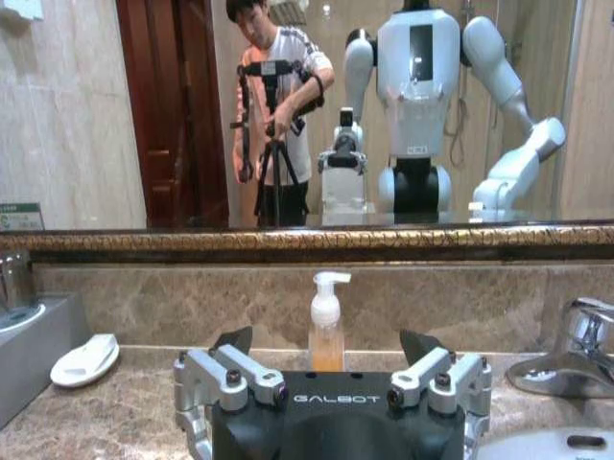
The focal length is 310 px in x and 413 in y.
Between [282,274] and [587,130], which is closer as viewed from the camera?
[282,274]

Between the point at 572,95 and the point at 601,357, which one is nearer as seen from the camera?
the point at 601,357

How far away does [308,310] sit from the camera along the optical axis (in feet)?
1.803

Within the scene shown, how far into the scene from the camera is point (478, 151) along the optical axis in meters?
2.315

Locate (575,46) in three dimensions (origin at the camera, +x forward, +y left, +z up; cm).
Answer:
(181.5, -155.8, 82.4)

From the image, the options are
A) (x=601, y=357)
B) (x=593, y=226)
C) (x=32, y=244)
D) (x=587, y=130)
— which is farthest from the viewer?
(x=587, y=130)

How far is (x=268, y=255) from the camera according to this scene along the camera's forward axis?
532 millimetres

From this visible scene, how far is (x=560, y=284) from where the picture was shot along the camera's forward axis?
1.645 feet

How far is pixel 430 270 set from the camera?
51.6 centimetres

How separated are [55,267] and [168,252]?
21.8cm

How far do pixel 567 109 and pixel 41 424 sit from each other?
2.548m

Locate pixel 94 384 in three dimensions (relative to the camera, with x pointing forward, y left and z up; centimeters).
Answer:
(51.1, 35.3, -18.6)

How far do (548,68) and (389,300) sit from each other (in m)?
2.208

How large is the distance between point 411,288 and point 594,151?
2.016 meters

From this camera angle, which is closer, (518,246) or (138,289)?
(518,246)

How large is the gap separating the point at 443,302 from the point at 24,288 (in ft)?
2.289

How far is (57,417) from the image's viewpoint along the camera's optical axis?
0.455 meters

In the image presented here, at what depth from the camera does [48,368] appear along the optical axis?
1.688 feet

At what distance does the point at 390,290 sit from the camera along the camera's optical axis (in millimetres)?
529

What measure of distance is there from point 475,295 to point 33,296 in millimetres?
748

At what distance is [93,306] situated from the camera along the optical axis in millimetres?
582

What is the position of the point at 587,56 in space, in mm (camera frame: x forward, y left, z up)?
(1785, -1604, 769)

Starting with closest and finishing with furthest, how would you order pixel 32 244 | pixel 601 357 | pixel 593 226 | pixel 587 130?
pixel 601 357 → pixel 593 226 → pixel 32 244 → pixel 587 130
